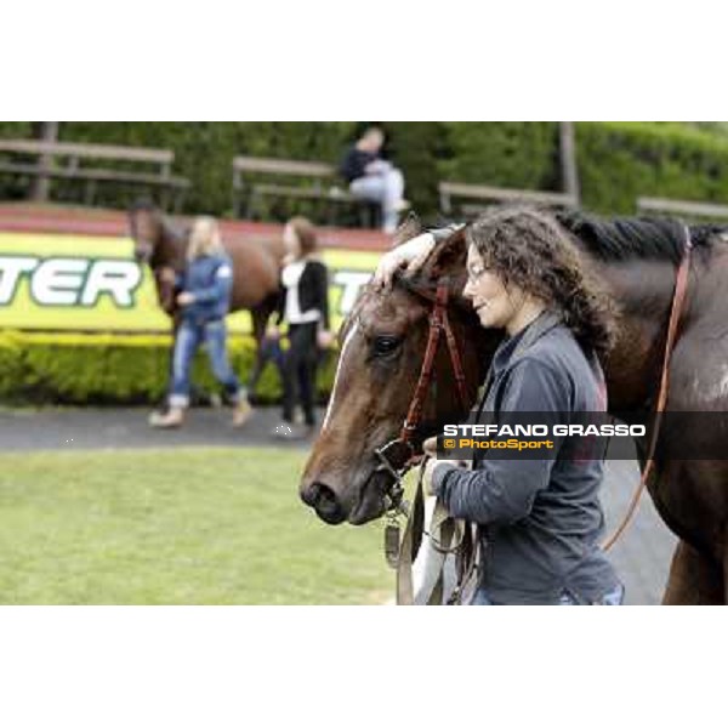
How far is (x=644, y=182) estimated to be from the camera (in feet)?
53.8

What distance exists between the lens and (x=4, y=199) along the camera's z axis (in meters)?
13.3

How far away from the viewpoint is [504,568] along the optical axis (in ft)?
9.89

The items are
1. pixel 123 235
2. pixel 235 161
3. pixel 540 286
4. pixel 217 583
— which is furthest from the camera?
pixel 235 161

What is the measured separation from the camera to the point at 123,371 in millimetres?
11297

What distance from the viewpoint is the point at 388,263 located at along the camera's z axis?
336 centimetres

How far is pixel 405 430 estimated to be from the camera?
10.8 feet

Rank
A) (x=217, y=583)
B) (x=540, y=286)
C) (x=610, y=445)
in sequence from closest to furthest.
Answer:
(x=540, y=286), (x=610, y=445), (x=217, y=583)

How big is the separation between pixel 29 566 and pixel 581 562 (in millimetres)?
3621

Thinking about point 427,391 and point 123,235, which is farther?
point 123,235

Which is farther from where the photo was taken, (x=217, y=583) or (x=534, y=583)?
(x=217, y=583)

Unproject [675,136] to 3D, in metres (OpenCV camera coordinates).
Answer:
(3.95, -2.89, 16.33)

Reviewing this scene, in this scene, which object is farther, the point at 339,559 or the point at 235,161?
the point at 235,161

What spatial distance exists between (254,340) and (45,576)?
6548 millimetres

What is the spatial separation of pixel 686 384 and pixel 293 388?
23.0 feet

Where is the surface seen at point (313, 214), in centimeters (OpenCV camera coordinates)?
(-54, -159, 1367)

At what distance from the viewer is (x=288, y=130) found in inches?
587

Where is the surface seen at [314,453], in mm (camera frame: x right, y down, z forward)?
(-127, 230, 3318)

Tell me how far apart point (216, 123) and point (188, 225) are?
8.72 feet

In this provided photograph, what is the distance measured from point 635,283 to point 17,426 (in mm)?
7327

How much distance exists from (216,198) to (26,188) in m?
2.11

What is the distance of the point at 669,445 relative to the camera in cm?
360

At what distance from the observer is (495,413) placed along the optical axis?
2938mm
